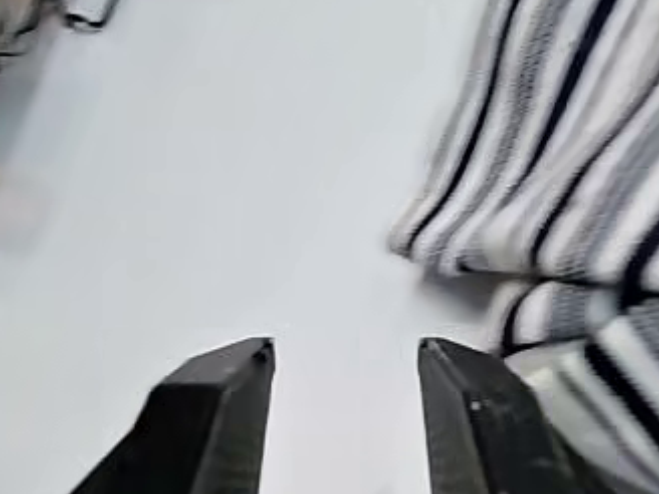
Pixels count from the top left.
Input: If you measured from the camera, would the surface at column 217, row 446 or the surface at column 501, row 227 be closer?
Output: The surface at column 217, row 446
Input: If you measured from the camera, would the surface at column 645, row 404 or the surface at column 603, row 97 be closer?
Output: The surface at column 645, row 404
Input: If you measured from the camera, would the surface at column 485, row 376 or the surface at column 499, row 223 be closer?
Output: The surface at column 485, row 376
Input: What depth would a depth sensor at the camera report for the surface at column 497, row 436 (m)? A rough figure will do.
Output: About 0.06 m
